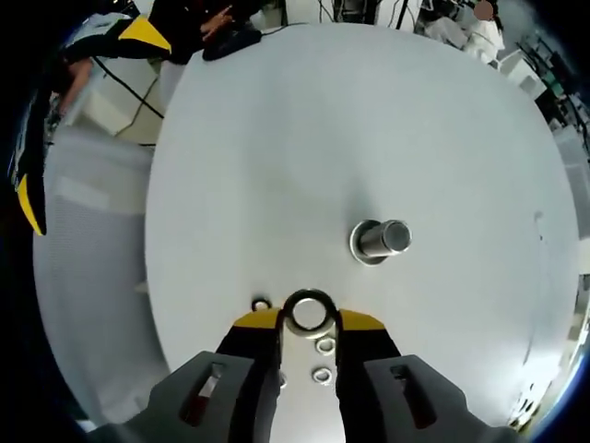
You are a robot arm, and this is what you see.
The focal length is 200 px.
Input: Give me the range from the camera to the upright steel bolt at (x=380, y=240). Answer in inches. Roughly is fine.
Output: It's 4 in away.
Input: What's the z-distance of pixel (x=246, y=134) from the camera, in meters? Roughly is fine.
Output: 0.18 m from the camera.
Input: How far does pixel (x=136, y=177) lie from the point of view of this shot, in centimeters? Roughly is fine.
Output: I'd say 19 cm.
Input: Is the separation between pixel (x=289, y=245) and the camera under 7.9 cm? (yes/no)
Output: no
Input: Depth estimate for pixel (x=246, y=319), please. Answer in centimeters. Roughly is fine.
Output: The camera is 9 cm from pixel (x=246, y=319).
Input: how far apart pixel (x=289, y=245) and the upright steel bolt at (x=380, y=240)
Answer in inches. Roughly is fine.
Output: I'd say 3 in.
